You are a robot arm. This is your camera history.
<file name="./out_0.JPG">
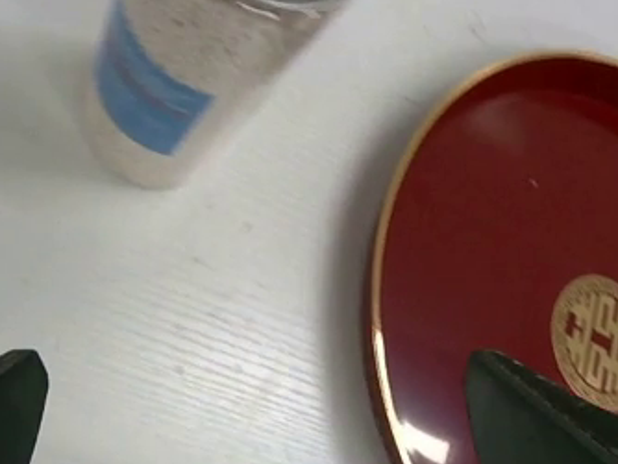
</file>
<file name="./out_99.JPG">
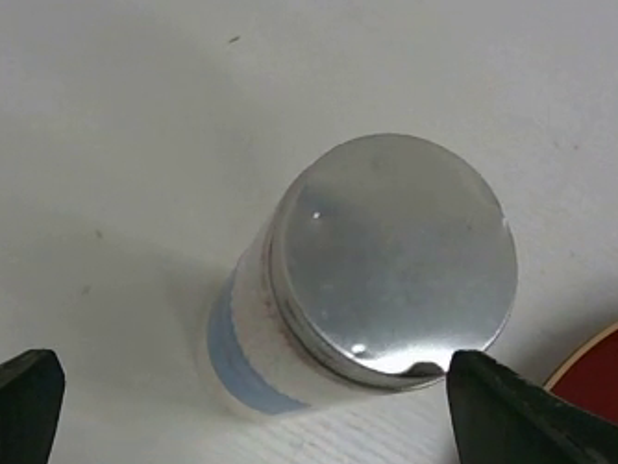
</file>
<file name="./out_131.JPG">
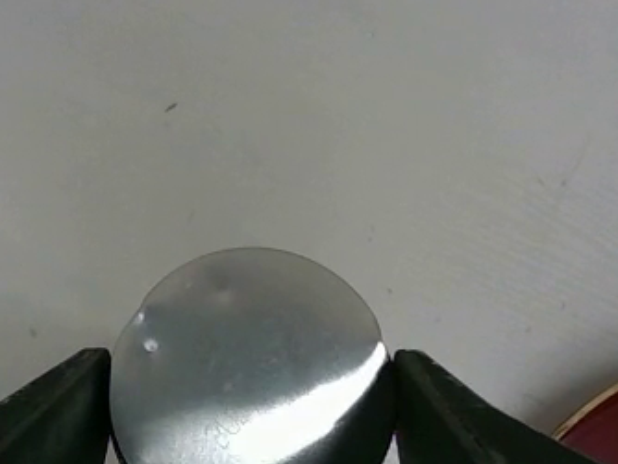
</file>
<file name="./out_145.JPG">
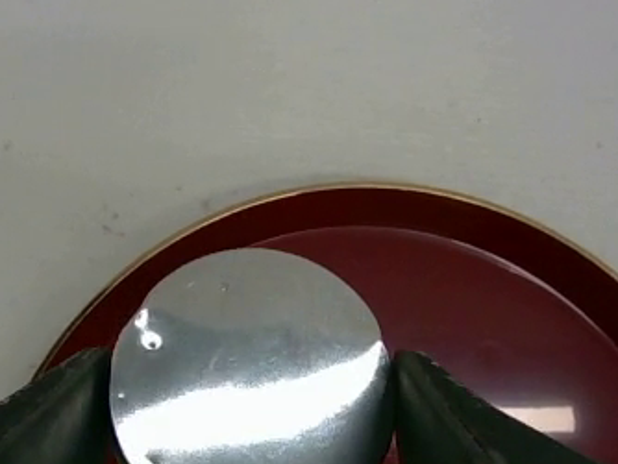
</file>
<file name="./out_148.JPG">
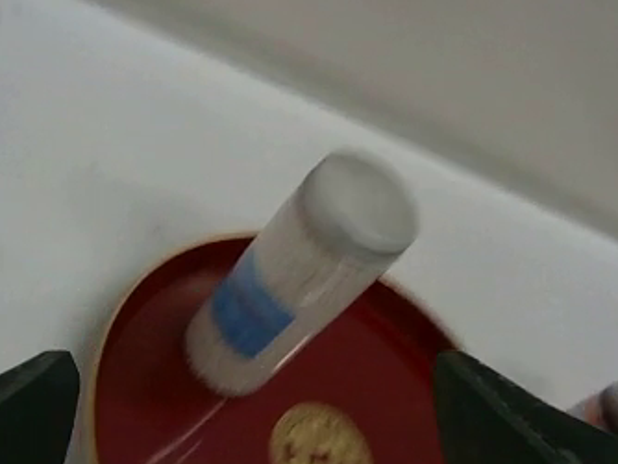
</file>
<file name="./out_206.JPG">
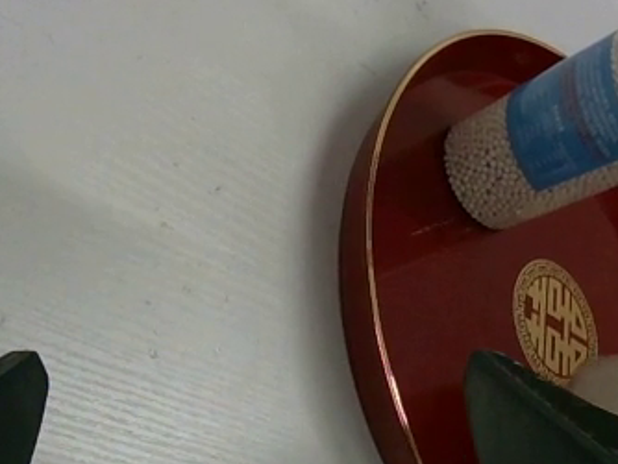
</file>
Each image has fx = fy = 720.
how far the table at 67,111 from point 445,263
around 17.6 centimeters
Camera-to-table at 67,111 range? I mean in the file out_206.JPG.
around 23.7 centimeters
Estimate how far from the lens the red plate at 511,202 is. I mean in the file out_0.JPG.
around 37.4 centimeters
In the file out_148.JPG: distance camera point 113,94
around 51.2 centimeters
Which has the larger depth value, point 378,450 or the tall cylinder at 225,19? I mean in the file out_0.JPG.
point 378,450
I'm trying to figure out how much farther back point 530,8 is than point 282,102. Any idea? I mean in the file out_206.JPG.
around 16.0 centimeters
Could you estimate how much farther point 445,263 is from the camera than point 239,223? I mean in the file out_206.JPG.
around 6.1 centimeters
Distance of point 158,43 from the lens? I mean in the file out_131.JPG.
around 32.8 centimeters
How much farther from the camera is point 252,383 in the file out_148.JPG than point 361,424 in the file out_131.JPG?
27.1 centimeters
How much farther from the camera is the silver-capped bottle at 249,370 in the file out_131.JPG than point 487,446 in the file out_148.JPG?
2.4 centimeters
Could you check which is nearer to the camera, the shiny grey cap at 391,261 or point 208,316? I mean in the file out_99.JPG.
the shiny grey cap at 391,261
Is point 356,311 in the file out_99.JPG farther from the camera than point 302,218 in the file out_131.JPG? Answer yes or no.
no
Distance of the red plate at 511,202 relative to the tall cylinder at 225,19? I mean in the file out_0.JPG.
around 23.0 centimeters
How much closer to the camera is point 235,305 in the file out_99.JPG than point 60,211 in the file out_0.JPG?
7.2 centimeters
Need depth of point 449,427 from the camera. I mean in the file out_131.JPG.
around 10.1 centimeters
